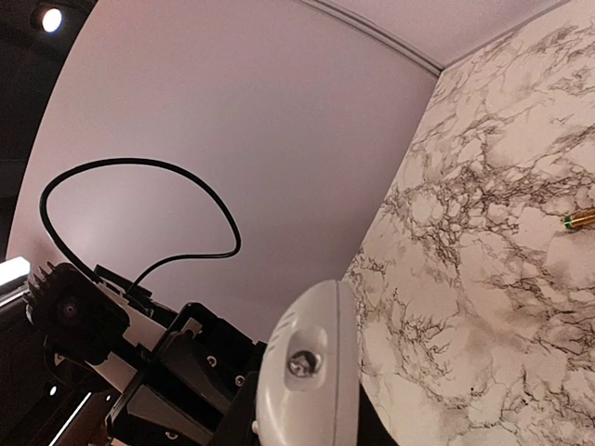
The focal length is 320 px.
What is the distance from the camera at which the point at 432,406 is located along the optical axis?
26.0 cm

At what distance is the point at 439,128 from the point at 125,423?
2.073 ft

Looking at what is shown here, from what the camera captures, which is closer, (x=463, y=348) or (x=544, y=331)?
(x=544, y=331)

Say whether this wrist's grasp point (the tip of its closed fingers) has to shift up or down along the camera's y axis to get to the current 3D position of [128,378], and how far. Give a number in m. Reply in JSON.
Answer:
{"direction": "down", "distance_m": 0.043}

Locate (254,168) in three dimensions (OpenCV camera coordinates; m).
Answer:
(-0.084, -0.122, 0.741)

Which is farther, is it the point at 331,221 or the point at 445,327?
the point at 331,221

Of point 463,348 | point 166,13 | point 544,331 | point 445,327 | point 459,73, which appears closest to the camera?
point 544,331

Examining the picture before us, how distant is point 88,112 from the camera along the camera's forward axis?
695 millimetres

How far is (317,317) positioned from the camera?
0.060 m

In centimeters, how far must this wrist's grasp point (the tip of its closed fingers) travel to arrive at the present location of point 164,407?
7.8

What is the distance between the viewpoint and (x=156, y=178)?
2.403ft

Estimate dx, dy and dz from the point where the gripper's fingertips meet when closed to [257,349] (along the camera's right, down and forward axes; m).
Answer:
(-0.024, 0.032, 0.101)

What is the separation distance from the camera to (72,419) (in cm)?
337.1

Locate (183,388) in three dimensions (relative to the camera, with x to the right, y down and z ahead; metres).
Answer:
(-0.055, 0.086, 0.143)

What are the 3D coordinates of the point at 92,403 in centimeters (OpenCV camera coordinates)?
(-303.8, 280.9, 371.8)

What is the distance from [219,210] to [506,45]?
69.1 cm

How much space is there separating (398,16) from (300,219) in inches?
21.19

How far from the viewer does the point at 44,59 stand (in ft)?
6.544

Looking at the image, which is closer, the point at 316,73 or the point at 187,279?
the point at 316,73

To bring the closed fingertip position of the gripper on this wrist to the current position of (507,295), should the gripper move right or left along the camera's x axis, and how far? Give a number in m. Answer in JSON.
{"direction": "right", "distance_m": 0.198}

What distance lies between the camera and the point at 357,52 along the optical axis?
71.3 centimetres

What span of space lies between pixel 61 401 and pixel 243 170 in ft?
17.085

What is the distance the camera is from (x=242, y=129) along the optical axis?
2.382ft

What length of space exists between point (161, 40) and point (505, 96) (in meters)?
0.762

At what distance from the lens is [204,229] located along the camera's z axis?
2.481ft

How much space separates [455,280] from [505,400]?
0.165 m

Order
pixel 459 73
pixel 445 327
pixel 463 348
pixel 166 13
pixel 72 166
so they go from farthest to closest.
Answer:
pixel 72 166
pixel 166 13
pixel 459 73
pixel 445 327
pixel 463 348
